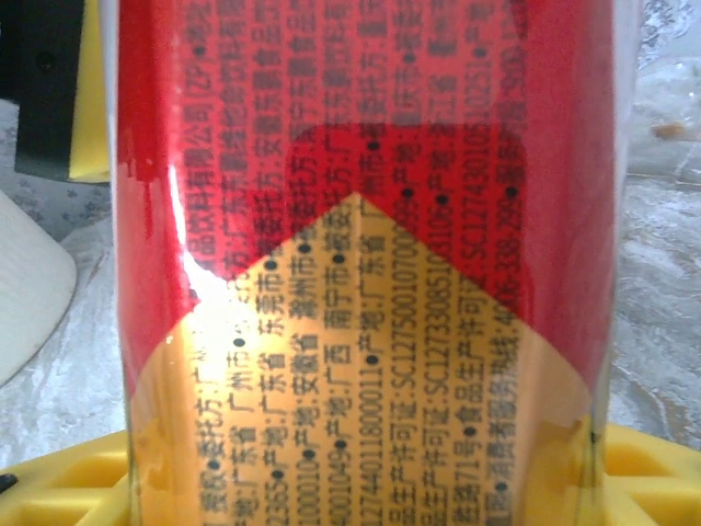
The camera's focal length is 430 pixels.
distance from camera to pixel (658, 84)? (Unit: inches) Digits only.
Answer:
14.9
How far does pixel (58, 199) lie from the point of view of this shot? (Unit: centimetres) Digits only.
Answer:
58.8
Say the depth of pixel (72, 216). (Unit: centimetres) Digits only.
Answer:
60.7
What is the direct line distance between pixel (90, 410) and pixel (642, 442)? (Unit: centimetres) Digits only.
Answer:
39.6
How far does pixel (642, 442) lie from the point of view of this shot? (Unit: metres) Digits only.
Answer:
0.069
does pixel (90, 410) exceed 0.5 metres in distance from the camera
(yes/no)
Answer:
no
